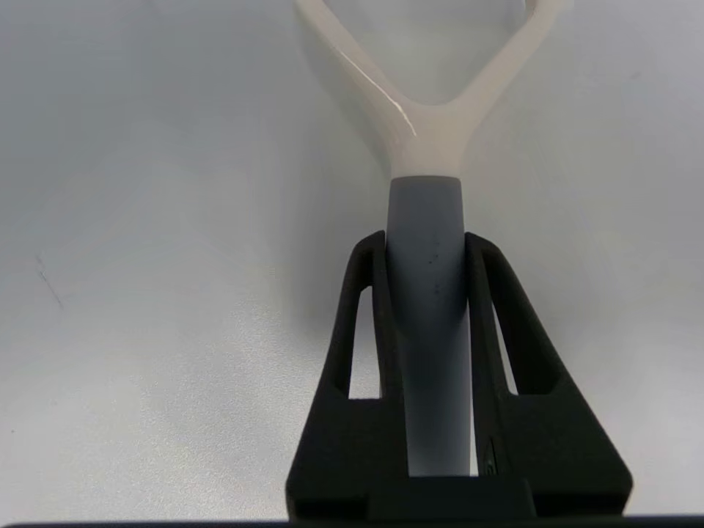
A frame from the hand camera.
Query: From this vantage point, how far off is the peeler at pixel <425, 221>?
[A] 10.8 cm [B] 6.2 cm
Result: A
Query: Would you say the spot at pixel <27, 73> sits under 7 cm away from the camera?
[A] Yes [B] No
Result: B
Query: In three-dimensional space, how far apart are the spot at pixel <693, 339> and the peeler at pixel <425, 221>?
[A] 5.3 cm [B] 10.0 cm
Result: B
Query: Estimate the distance between the camera and the spot at pixel <73, 328>.
[A] 25.4 cm [B] 14.7 cm [C] 43.8 cm
Result: B
